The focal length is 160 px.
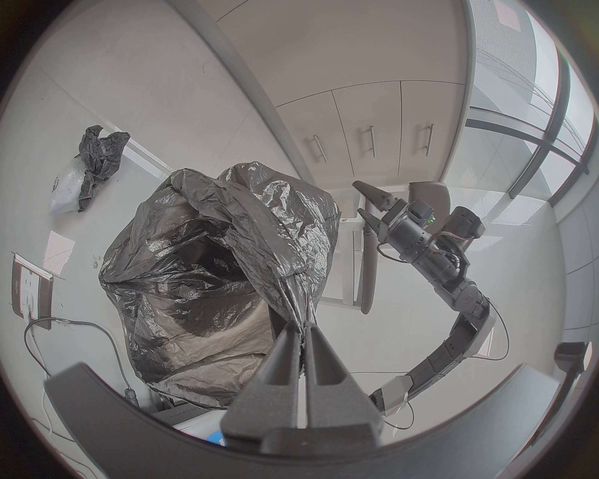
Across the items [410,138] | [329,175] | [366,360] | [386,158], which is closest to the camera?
[410,138]

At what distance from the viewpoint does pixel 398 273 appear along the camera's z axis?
1242 mm

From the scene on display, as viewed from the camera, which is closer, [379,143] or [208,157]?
[208,157]

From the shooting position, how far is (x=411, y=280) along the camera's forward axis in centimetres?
116.5

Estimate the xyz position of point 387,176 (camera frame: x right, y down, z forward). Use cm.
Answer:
(44.4, -31.9, 71.3)

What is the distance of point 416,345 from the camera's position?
35.94 inches

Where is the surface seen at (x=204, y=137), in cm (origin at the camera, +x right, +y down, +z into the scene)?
(-28.5, -30.7, 39.3)

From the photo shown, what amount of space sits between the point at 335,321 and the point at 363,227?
1153 millimetres

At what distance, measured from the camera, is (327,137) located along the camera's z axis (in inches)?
23.64

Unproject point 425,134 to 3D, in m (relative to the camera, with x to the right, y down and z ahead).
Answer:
(0.477, -0.399, 0.441)

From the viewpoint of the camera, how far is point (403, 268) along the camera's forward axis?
4.063 ft

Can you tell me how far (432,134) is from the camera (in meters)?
0.428

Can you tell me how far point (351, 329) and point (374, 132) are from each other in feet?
4.382

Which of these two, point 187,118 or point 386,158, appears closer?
point 187,118

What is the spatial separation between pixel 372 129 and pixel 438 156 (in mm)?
334

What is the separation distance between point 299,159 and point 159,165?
679 mm

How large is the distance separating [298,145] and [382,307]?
129.5 cm

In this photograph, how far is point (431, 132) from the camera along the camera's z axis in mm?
404

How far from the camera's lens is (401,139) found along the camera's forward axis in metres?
0.504

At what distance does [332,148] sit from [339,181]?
224 millimetres

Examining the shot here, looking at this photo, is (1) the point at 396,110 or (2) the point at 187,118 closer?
(2) the point at 187,118

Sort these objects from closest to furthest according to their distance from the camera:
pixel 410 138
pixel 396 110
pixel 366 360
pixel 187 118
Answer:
pixel 187 118 → pixel 396 110 → pixel 410 138 → pixel 366 360

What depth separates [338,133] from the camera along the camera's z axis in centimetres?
56.6
